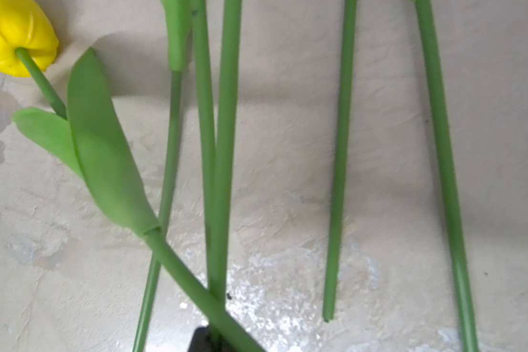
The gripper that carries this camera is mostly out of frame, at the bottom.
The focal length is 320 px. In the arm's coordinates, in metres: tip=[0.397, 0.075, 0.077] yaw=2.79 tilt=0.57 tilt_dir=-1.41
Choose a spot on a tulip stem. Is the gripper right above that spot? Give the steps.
Tulip stem: at (423, 5)
Going straight down, the gripper lands at: (251, 283)
Offset right in the image ≈ 0.071 m
Offset up in the image ≈ 0.110 m
Image right, in the arm's axes = (cos(yaw), sin(yaw)) = (cos(2.79), sin(2.79)) = (-0.939, 0.344)
Image up, in the arm's axes = (-sin(yaw), cos(yaw)) = (-0.344, -0.939)
Move = offset right × image right + offset up × image up = 0.071 × (-0.939, 0.344) + 0.110 × (-0.344, -0.939) = (-0.105, -0.079) m
Target = tip + move = (0.397, 0.075) + (-0.105, -0.079) = (0.292, -0.004) m
Distance to move = √((-0.105)² + (-0.079)²) = 0.131 m
Lined up (within 0.02 m)? 0.131 ≥ 0.02, so no
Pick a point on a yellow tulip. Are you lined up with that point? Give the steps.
Yellow tulip: at (13, 25)
Going straight down, the gripper lands at: (251, 283)
Offset right in the image ≈ -0.110 m
Offset up in the image ≈ 0.116 m
Image right, in the arm's axes = (cos(yaw), sin(yaw)) = (cos(2.79), sin(2.79)) = (-0.939, 0.344)
Image up, in the arm's axes = (-sin(yaw), cos(yaw)) = (-0.344, -0.939)
Move = offset right × image right + offset up × image up = -0.110 × (-0.939, 0.344) + 0.116 × (-0.344, -0.939) = (0.063, -0.147) m
Target = tip + move = (0.397, 0.075) + (0.063, -0.147) = (0.460, -0.072) m
Distance to move = √(0.063² + (-0.147)²) = 0.160 m
Lined up (within 0.02 m)? 0.160 ≥ 0.02, so no
